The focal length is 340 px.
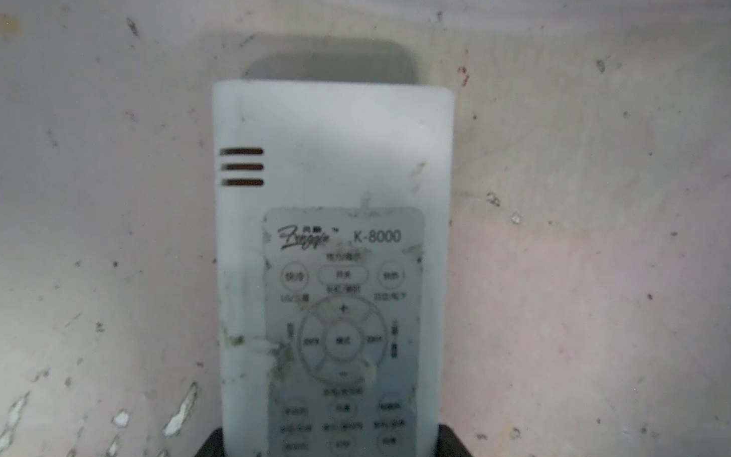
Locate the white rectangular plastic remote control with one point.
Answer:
(332, 166)

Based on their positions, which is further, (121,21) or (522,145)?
(522,145)

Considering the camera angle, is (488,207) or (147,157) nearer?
(147,157)

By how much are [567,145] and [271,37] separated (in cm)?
9.0

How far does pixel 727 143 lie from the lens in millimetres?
122

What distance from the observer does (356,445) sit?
77 millimetres

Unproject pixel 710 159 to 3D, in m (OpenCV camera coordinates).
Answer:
(0.107, -0.020, 0.121)

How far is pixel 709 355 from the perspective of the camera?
126 mm

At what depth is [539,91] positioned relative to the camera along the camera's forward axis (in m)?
0.107

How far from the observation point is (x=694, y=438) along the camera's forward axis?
12.7 centimetres

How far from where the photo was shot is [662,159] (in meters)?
0.117

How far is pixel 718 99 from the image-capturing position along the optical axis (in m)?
0.120

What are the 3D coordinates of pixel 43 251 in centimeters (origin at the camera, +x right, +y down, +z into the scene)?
(-8.3, 0.5, 7.8)

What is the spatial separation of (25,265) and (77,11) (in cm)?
6.1

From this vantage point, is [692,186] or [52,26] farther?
[692,186]

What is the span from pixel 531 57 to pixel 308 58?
0.211 feet

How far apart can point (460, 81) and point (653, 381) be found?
11.3 cm

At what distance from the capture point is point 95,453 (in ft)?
0.271
